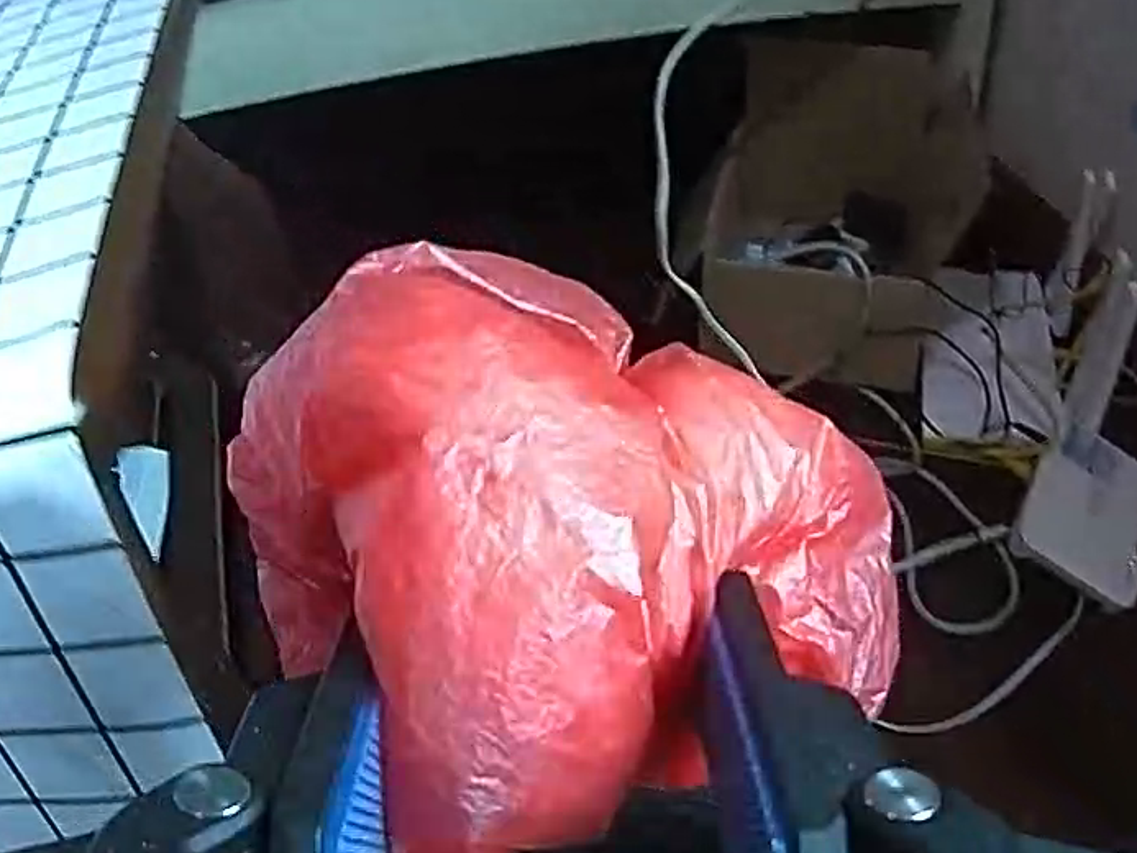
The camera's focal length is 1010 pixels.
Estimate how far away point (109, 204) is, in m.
0.33
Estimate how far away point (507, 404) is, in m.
0.11
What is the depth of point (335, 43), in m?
0.80
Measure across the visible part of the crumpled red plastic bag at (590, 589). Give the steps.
Real size: about 8.0 cm
Opposite edges: (430, 243), (682, 788)
Size in pixels = sqrt((682 - 430)^2 + (788 - 243)^2) = 600 px
